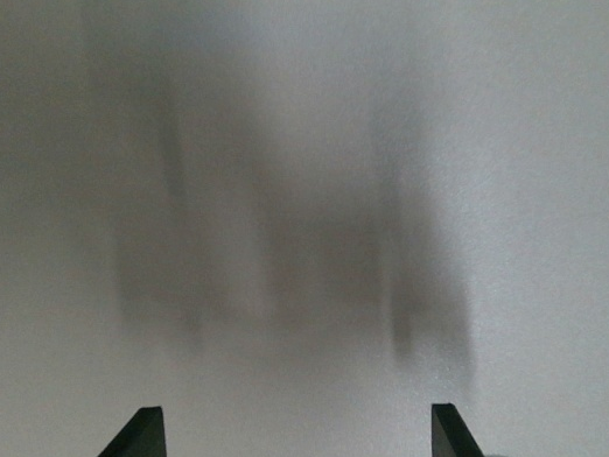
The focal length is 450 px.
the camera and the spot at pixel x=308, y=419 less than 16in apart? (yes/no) yes
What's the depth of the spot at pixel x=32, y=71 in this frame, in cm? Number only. 21.6
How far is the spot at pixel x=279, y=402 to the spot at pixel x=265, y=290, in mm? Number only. 52
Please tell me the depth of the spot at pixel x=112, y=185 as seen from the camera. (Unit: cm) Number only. 21.4
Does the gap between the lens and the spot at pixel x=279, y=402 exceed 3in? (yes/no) yes
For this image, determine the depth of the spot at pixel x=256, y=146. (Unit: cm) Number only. 20.4
